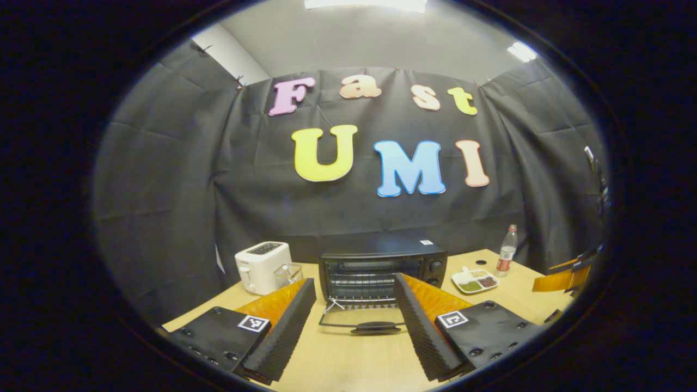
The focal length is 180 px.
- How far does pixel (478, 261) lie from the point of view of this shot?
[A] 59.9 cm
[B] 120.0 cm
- A
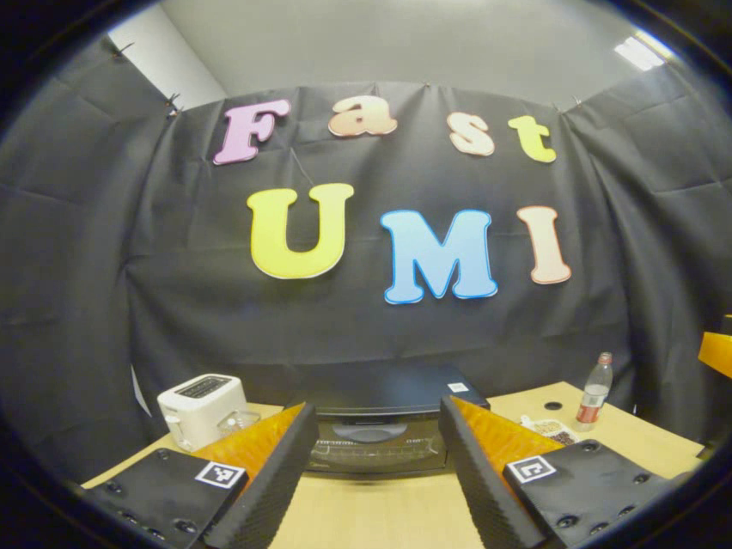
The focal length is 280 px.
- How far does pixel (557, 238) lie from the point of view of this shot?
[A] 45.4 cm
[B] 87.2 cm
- B
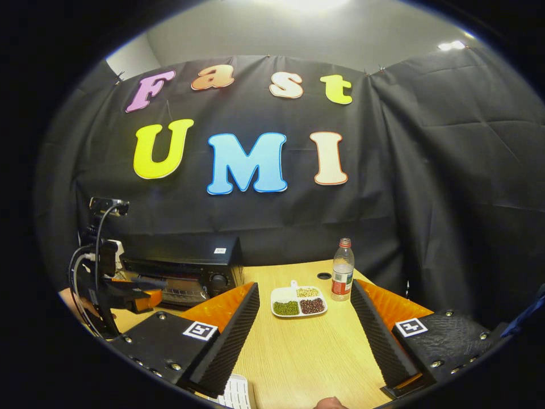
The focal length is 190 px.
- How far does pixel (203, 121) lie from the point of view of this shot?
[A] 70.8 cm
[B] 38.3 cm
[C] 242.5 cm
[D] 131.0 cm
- A
